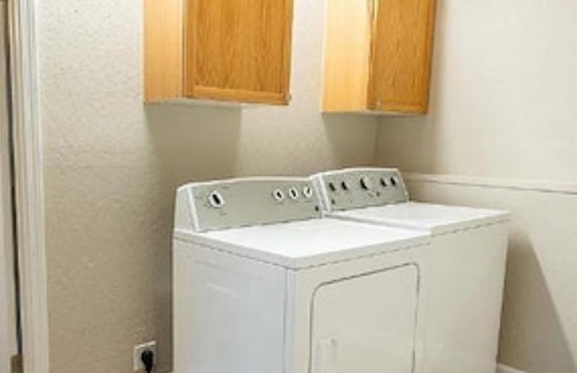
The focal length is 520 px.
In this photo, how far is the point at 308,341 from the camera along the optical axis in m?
1.52

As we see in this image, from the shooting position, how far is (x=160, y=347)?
2159 mm

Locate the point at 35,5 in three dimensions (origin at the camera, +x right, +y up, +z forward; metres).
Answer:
(-0.88, 0.62, 1.70)

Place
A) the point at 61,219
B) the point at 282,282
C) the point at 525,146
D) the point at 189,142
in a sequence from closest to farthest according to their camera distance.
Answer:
1. the point at 282,282
2. the point at 61,219
3. the point at 189,142
4. the point at 525,146

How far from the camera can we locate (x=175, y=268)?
1903 mm

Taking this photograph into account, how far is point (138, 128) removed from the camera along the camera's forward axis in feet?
6.63

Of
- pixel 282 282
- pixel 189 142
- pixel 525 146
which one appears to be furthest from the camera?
pixel 525 146

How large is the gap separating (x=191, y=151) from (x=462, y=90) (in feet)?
4.55

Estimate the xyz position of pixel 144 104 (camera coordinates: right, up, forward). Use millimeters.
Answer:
(-585, 326, 2033)

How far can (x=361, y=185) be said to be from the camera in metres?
2.55

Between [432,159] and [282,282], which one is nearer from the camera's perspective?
[282,282]

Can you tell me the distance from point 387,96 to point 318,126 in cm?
36

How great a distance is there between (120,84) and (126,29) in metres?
0.21

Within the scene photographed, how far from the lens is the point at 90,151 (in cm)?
188

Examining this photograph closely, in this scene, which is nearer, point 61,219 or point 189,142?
point 61,219

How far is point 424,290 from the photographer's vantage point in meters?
1.96

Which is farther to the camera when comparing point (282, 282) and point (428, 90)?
point (428, 90)

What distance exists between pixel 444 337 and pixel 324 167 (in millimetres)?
1034

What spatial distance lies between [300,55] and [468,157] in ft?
3.13

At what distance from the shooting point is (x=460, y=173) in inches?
110

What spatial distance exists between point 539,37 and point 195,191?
167 centimetres

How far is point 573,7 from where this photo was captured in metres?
2.43

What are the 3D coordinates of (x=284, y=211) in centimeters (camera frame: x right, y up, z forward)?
(-3, -11, 212)
